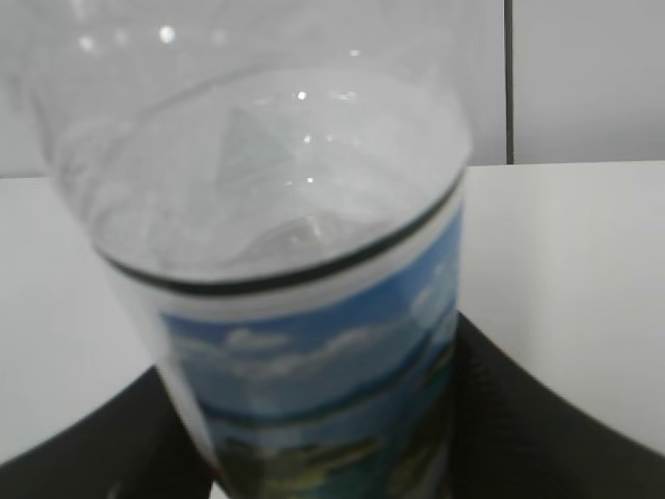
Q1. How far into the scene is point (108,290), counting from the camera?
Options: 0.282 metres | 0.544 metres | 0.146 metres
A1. 0.282 metres

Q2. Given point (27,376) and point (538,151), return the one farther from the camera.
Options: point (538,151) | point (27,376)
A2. point (538,151)

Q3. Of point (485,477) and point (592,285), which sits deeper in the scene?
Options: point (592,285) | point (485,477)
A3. point (592,285)

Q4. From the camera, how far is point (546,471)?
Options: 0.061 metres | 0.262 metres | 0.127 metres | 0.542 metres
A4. 0.061 metres

